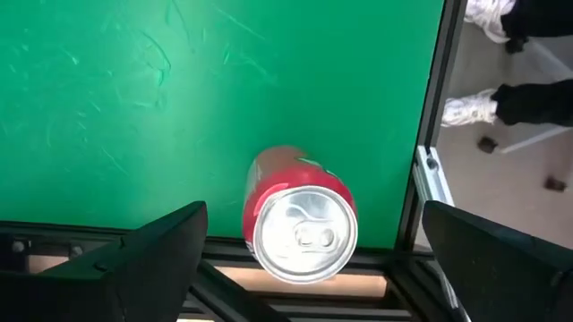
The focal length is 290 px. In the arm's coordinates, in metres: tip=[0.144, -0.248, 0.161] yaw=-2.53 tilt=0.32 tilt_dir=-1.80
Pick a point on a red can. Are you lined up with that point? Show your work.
Red can: at (300, 219)
Going straight down, the gripper lands at: (299, 199)
Gap right in the picture ≈ 0.000 m
Gap up in the picture ≈ -0.010 m
Picture right, in the arm's axes = (cos(yaw), sin(yaw)) = (cos(-2.53), sin(-2.53)) = (-0.819, -0.574)
Picture up, in the arm's axes = (-sin(yaw), cos(yaw)) = (0.574, -0.819)
Move = gap right × picture right + gap up × picture up = 0.000 × (-0.819, -0.574) + (-0.010) × (0.574, -0.819) = (-0.006, 0.008) m
Target = tip + move = (0.144, -0.248) + (-0.006, 0.008) = (0.138, -0.240) m
Length of the move = √((-0.006)² + 0.008²) = 0.010 m
Lined up (within 0.02 m)? 0.010 < 0.02, so yes
